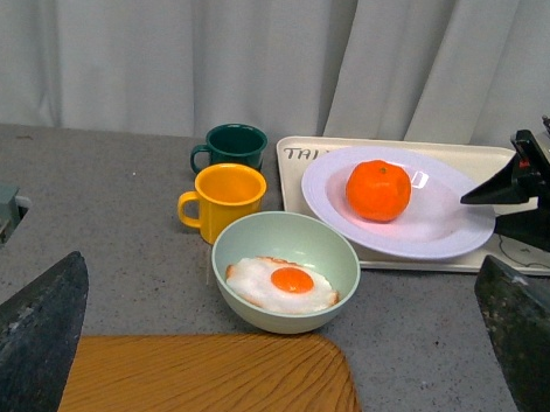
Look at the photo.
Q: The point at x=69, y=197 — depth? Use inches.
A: 22.1 in.
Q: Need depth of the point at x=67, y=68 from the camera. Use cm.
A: 64.1 cm.
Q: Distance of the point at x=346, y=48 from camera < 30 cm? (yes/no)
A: No.
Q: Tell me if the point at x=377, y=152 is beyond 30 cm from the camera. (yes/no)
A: Yes.
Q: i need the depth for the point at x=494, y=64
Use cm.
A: 64.4 cm.
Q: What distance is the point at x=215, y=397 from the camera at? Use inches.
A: 14.0 in.
